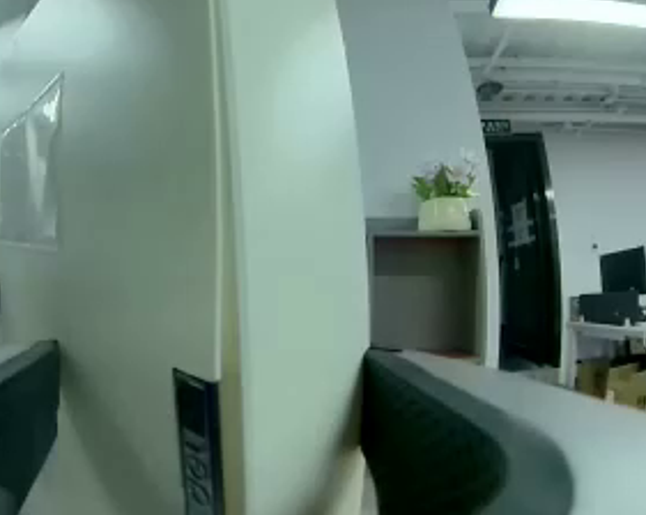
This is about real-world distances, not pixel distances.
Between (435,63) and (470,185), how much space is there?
0.495 meters

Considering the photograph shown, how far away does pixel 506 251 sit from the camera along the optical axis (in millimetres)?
3945

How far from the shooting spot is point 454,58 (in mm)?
1087

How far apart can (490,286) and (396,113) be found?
0.579 meters

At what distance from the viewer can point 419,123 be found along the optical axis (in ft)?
3.557

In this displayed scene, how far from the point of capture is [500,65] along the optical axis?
2716 millimetres

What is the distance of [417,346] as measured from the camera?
102.0 centimetres

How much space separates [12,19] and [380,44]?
2.158m

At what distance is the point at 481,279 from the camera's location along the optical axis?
0.926m

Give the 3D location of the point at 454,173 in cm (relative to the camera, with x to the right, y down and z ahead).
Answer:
(33.8, -19.7, 89.2)

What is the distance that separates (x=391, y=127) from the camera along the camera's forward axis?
1.087 metres

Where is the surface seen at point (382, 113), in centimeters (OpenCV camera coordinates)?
(21.0, -44.8, 109.0)

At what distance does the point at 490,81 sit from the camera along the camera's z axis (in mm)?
2852

